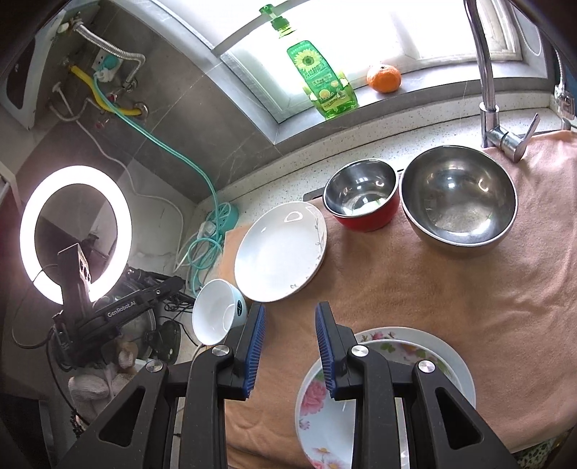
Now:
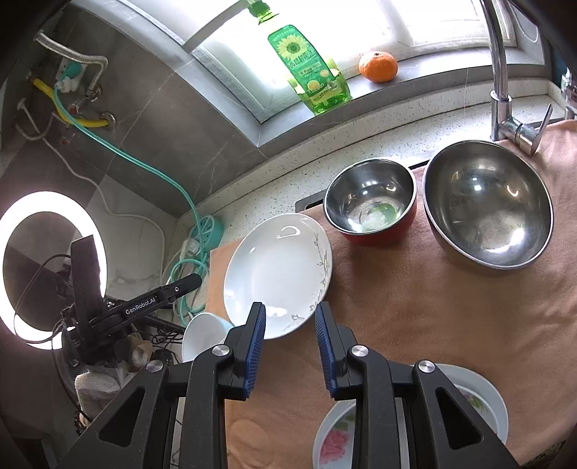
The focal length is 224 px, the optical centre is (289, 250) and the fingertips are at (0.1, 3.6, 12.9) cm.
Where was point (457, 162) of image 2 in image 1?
[433, 163]
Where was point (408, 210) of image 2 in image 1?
[387, 199]
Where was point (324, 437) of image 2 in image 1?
[306, 387]
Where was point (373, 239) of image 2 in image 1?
[359, 221]
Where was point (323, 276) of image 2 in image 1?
[319, 254]
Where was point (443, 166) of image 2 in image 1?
[420, 165]
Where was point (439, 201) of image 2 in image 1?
[416, 194]
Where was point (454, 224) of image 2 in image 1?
[427, 213]
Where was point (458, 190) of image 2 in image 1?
[433, 186]
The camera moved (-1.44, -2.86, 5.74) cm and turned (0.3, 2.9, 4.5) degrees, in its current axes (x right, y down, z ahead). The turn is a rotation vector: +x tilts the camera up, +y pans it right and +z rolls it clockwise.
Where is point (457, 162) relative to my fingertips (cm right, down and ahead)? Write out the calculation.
In image 1: (433, 163)
Lens distortion: too large to triangulate
Depth by eye ≈ 17.1 cm
Right of the camera ≈ 17.4 cm
Down from the camera ≈ -9.2 cm
From the fingertips = (right, down, depth) - fingertips = (17.4, -9.2, 17.1) - (0.1, 3.6, 12.9) = (17.3, -12.8, 4.2) cm
Between the fingers? no
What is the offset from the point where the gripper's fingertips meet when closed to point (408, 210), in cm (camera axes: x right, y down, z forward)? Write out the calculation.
In image 1: (387, 199)
Lens distortion: too large to triangulate
Depth by eye ≈ 18.9 cm
Right of the camera ≈ 11.3 cm
Down from the camera ≈ -3.8 cm
From the fingertips = (right, down, depth) - fingertips = (11.3, -3.8, 18.9) - (0.1, 3.6, 12.9) = (11.2, -7.4, 6.0) cm
Between the fingers? no
